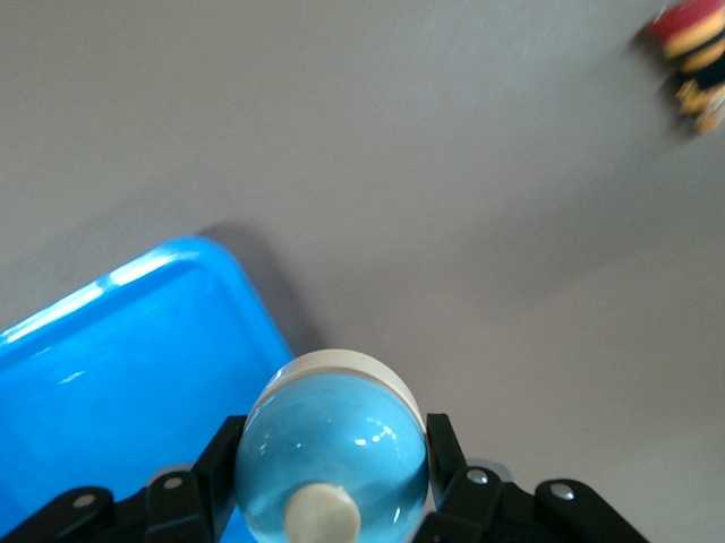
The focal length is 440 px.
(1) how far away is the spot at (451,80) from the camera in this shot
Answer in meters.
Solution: 0.286 meters
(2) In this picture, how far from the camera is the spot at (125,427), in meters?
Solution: 0.336 meters
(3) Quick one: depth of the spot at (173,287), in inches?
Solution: 12.3 inches
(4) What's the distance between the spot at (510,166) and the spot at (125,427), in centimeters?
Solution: 34.5 centimeters
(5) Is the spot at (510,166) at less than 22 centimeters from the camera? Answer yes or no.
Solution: No
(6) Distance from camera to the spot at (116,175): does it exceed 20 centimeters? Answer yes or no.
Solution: Yes
